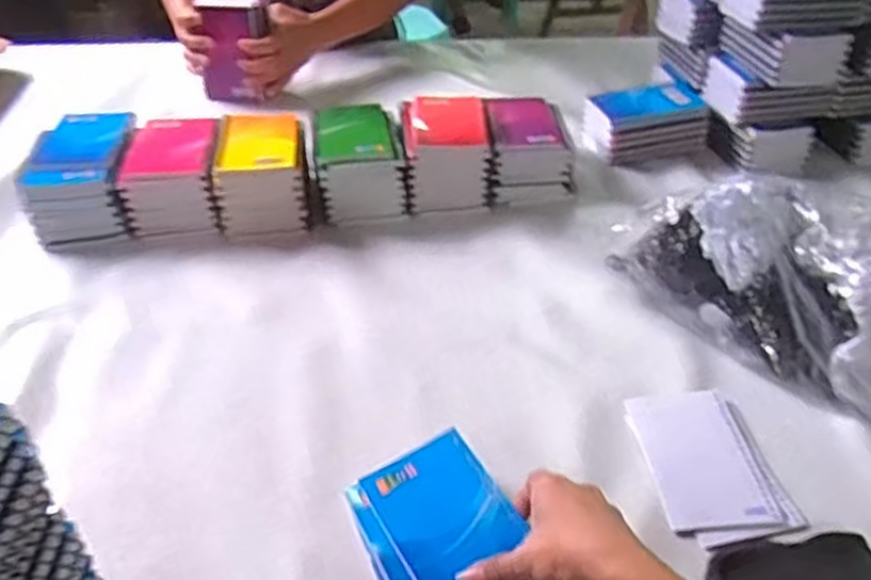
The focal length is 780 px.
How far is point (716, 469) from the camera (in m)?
0.59
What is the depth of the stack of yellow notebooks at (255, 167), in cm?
86.7
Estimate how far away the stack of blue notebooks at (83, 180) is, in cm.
85.5
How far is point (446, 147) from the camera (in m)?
0.87
